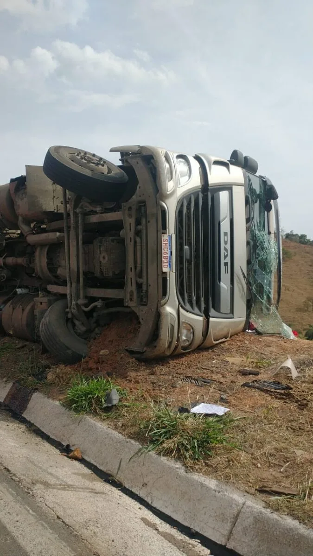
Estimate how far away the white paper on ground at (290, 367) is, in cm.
459.0
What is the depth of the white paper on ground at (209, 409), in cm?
368.0
